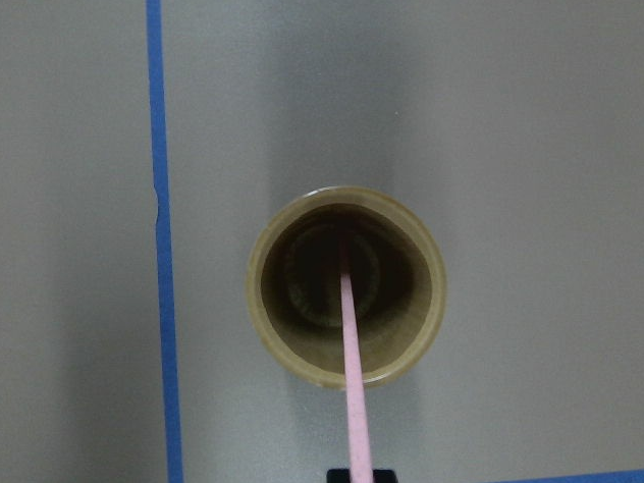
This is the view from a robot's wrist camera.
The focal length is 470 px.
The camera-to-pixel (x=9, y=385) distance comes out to 0.311 metres.
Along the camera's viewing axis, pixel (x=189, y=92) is 0.320 metres out.
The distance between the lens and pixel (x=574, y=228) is 0.320 metres.
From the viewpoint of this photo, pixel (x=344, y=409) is 0.313 metres away.
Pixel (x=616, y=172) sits 0.322 metres from the camera.
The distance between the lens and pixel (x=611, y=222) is 0.320 metres.
